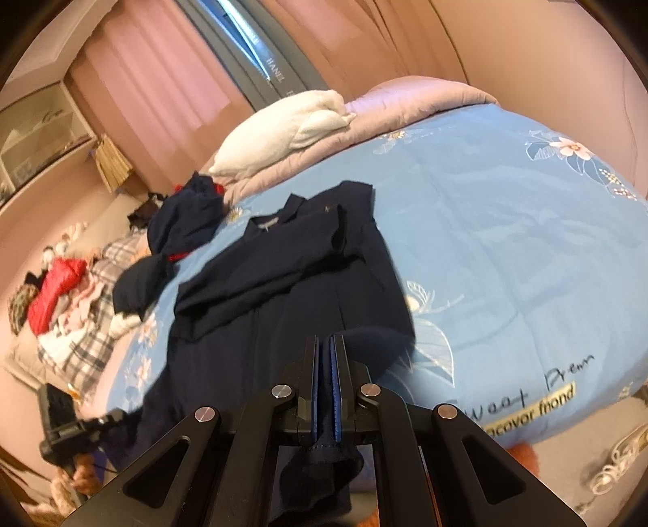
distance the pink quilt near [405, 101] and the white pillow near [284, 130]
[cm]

39.3

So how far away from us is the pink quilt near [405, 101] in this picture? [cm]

60.5

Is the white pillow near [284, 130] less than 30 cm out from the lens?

no

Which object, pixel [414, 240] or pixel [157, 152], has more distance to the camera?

pixel [157, 152]

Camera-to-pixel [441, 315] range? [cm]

22.8

